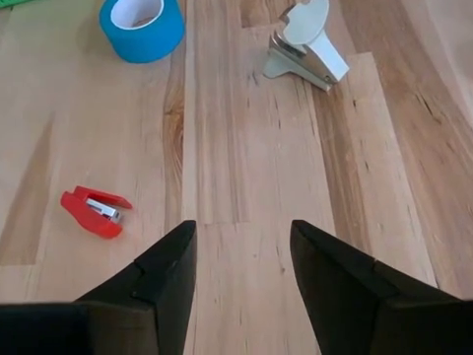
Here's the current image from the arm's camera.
(1) Would the blue tape roll survive a crop that discards the right half of the image?
Solution: yes
(2) Were the blue tape roll exchanged with an item placed at the very middle of the picture, in which direction, right or left, would the blue tape roll be carried?
Solution: right
